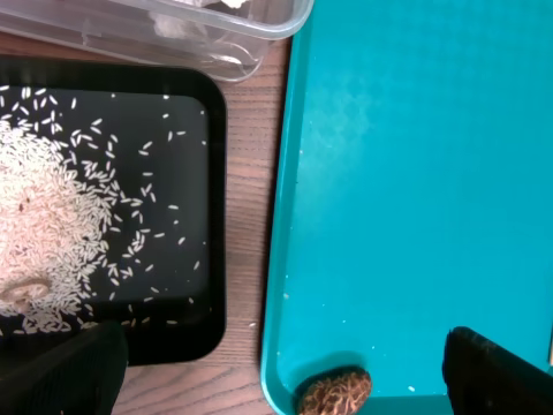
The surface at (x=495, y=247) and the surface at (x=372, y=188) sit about 13.2cm from each other.
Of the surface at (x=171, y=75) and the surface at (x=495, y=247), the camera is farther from the surface at (x=495, y=247).
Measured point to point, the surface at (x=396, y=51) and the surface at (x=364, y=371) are 25.7cm apart.
